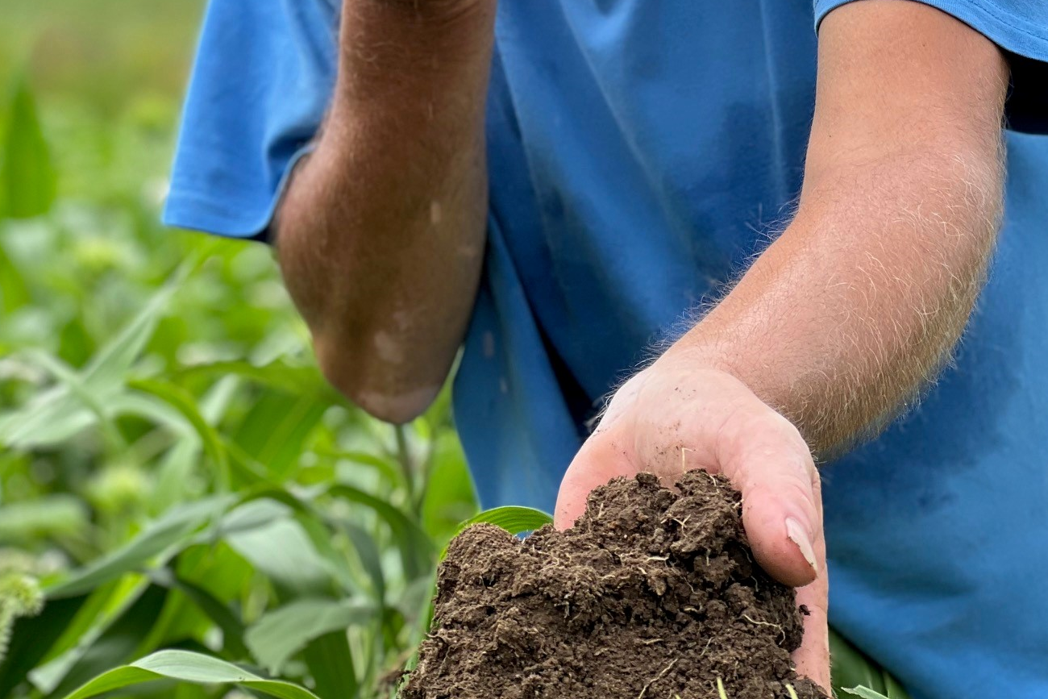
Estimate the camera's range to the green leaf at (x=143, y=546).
About 1.33 m

